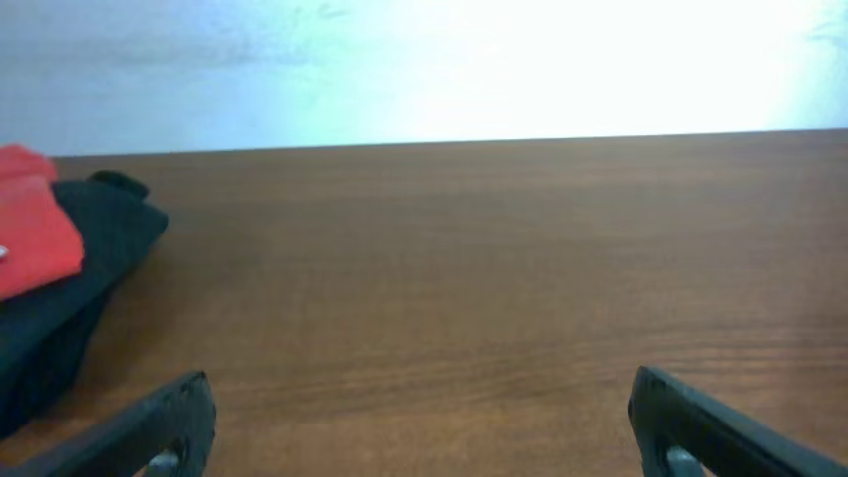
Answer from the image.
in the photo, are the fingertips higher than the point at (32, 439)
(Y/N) Y.
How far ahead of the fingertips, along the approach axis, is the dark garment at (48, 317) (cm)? 13.9 cm.
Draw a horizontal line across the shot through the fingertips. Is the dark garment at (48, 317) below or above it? Above.
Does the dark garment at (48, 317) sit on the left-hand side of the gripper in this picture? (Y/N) Y.
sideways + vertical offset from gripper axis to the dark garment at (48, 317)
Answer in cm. Left 22.9 cm / down 8.3 cm.
